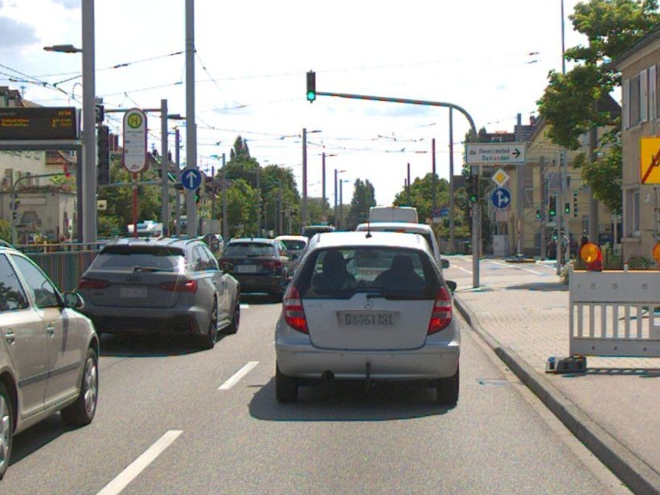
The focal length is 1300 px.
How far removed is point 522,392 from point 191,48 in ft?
82.1

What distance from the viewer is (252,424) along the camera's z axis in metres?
11.1

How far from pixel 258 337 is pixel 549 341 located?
4606 millimetres

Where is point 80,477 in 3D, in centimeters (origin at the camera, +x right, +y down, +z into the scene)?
(-161, 141, 849)

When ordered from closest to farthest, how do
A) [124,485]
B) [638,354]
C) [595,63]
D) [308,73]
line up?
1. [124,485]
2. [638,354]
3. [308,73]
4. [595,63]

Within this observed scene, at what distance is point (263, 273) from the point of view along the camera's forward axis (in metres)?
30.1

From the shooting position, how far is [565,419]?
37.3ft

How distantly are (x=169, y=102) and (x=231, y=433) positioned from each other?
23.3 m

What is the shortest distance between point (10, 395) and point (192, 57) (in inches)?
1146

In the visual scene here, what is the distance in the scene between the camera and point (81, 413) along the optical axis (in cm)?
1039

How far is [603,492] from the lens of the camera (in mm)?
8063

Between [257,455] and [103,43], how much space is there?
17936 mm

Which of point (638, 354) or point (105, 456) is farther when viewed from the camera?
point (638, 354)

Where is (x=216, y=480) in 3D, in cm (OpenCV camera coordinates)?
(-72, 142, 837)

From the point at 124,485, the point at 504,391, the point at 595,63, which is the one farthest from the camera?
the point at 595,63

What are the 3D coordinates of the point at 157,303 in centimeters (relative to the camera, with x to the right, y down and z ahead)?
(-227, 70, 1727)

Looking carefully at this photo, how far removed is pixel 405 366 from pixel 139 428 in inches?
96.5

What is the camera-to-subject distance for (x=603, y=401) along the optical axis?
11.6m

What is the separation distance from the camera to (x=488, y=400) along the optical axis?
1275 centimetres

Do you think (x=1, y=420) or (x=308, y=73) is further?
(x=308, y=73)

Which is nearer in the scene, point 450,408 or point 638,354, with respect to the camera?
point 450,408

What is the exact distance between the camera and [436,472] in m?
8.70

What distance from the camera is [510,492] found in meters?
8.05
